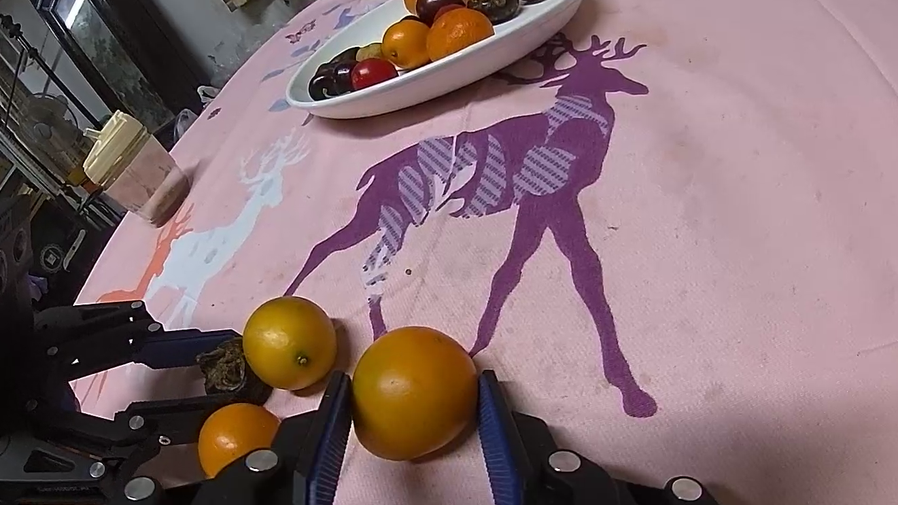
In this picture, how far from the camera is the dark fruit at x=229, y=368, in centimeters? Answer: I'd say 17 cm.
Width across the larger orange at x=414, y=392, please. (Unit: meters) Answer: I'd estimate 0.03 m.
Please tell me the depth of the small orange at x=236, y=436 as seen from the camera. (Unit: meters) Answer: Close to 0.13 m.
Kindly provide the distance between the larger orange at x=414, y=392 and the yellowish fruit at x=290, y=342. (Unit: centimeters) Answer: My estimate is 6 cm.
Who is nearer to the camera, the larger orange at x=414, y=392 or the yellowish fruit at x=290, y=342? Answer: It's the larger orange.
